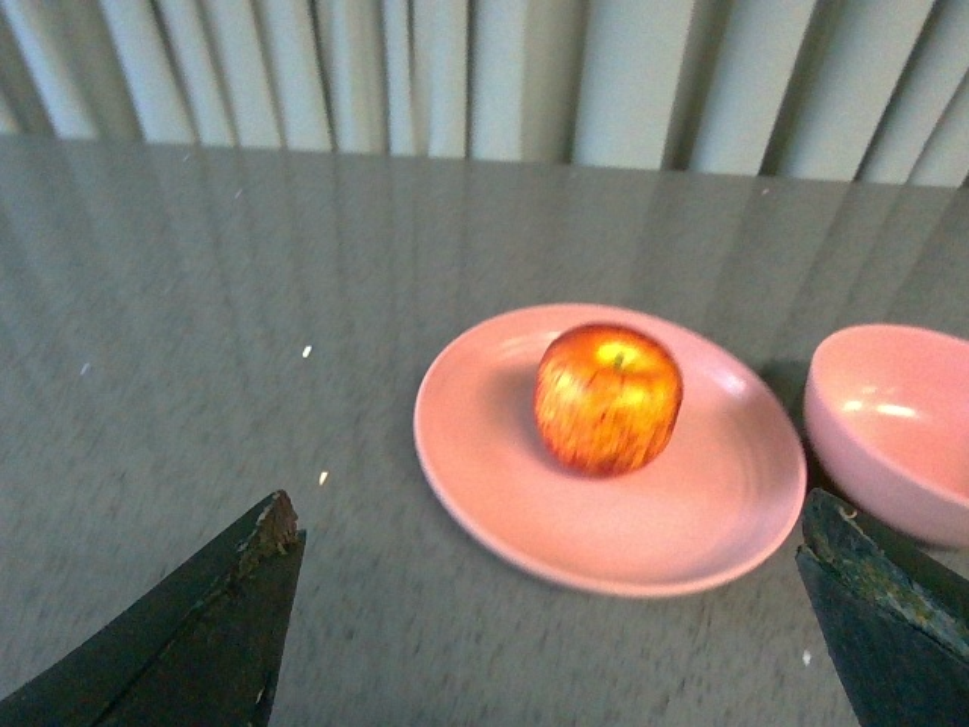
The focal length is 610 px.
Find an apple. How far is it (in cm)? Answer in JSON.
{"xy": [607, 399], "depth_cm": 26.3}
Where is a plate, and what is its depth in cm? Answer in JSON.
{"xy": [485, 455], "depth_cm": 31.3}
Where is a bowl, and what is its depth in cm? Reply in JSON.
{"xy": [894, 423], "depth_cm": 34.4}
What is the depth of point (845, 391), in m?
0.34
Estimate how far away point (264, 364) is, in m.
0.37
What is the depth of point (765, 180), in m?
0.65
